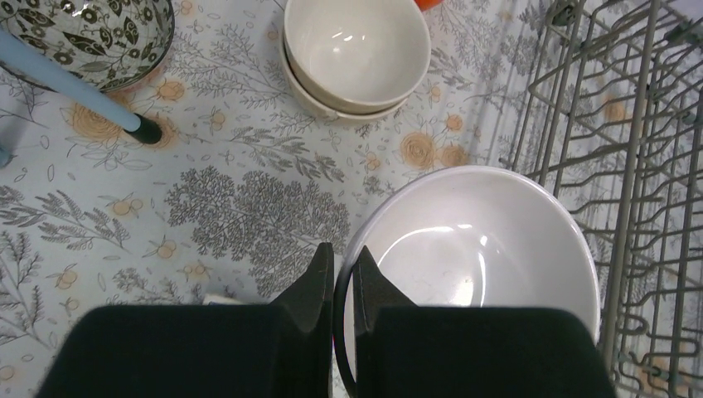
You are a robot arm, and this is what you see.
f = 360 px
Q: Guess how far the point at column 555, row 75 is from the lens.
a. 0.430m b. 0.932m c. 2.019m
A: a
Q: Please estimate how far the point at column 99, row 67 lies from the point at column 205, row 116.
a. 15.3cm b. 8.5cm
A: b
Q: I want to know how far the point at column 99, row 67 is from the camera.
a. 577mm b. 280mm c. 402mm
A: b
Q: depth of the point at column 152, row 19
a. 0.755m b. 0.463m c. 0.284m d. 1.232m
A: c
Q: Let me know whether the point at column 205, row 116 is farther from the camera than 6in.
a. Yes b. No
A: a
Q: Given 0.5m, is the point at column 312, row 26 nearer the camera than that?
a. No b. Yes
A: b
